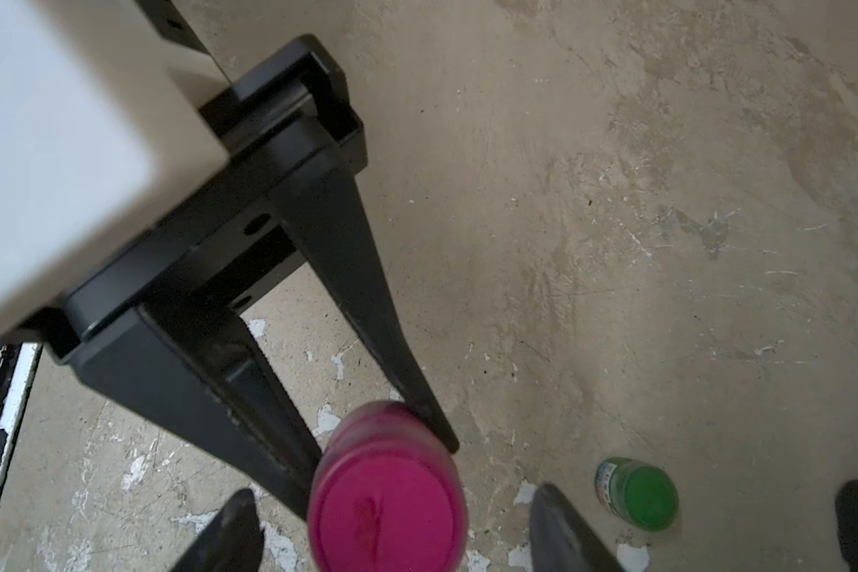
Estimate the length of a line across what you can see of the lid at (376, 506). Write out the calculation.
Real size ~ 3.2 cm
Endpoints: (308, 506), (466, 506)
Size in pixels = 466 - 308 = 158 px
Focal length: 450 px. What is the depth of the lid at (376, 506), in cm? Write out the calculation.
Depth = focal length * real size / size in pixels = 450 * 3.2 / 158 = 9.1 cm
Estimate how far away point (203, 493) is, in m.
0.27
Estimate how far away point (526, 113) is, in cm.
35.7
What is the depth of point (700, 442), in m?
0.30
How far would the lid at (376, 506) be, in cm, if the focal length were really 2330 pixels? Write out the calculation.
Depth = focal length * real size / size in pixels = 2330 * 3.2 / 158 = 47.2 cm
